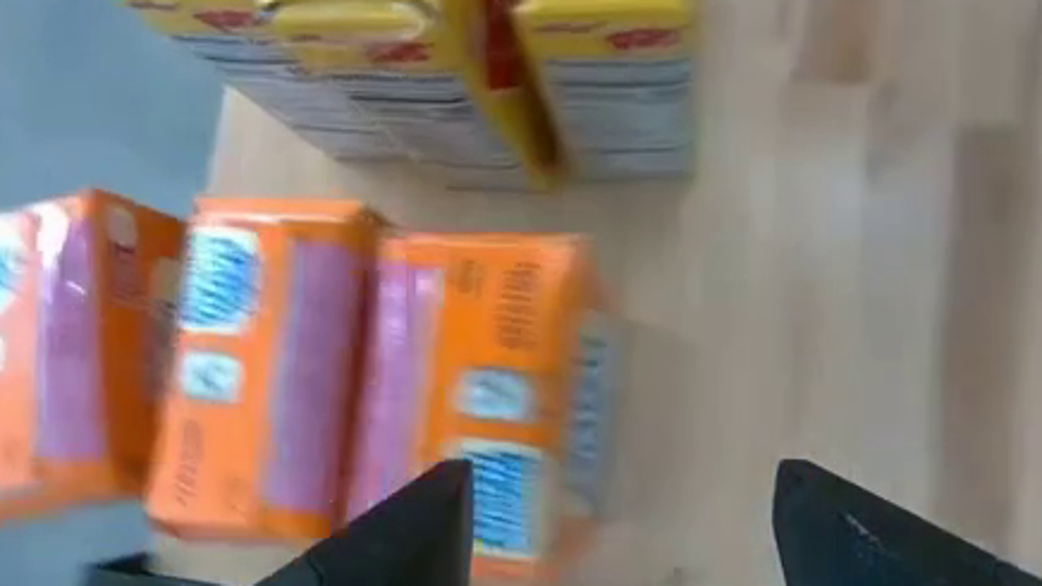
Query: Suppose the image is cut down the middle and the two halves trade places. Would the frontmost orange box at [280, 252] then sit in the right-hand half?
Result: yes
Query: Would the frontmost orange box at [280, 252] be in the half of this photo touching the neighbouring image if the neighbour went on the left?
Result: yes
